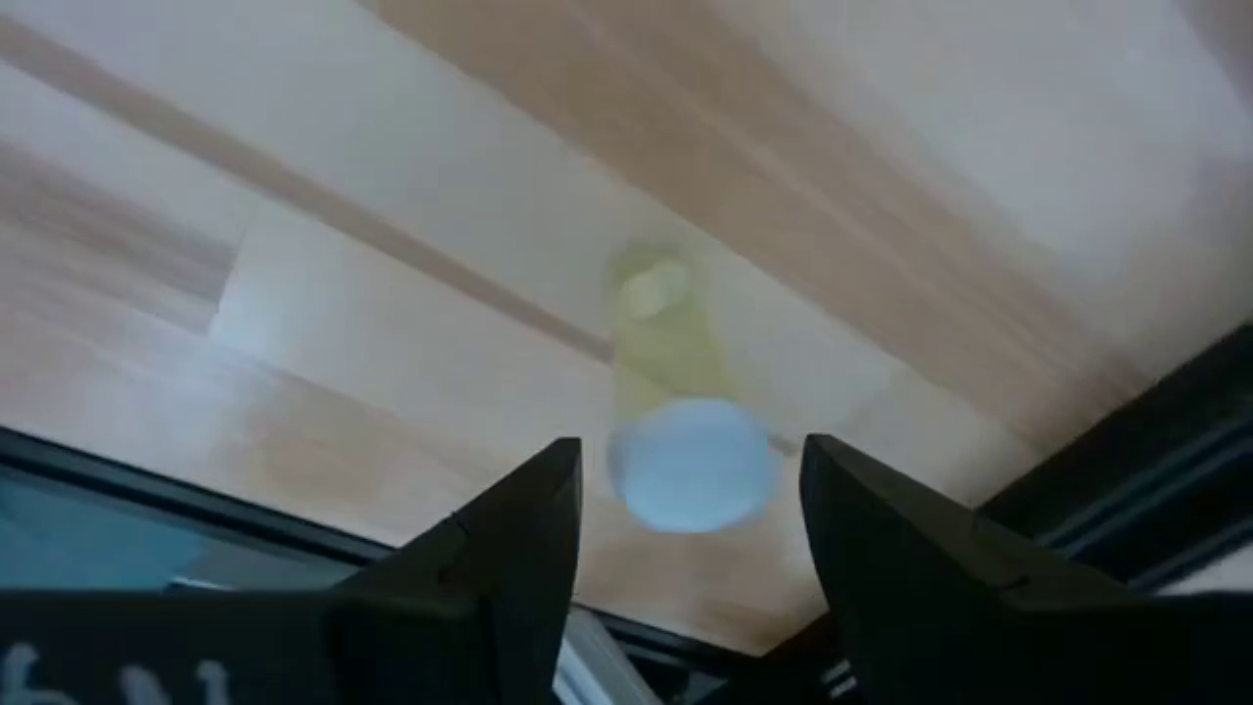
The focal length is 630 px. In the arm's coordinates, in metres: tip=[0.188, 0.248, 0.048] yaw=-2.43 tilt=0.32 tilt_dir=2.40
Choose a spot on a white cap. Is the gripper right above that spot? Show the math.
White cap: pixel (694, 470)
Spot straight below the gripper: (695, 462)
Error right in the image: about -0.001 m
Error up in the image: about 0.008 m
Image right, in the arm's axes = (cos(yaw), sin(yaw)) = (cos(-2.43), sin(-2.43)) = (-0.757, -0.653)
Image up, in the arm's axes = (-sin(yaw), cos(yaw)) = (0.653, -0.757)
Move = error right * image right + error up * image up = -0.001 * (-0.757, -0.653) + 0.008 * (0.653, -0.757) = (0.006, -0.005) m
Target = tip + move = (0.188, 0.248) + (0.006, -0.005) = (0.194, 0.243) m
Length of the move = sqrt(0.006^2 + (-0.005)^2) = 0.008 m
Lined up (within 0.02 m)? 0.008 < 0.02, so yes
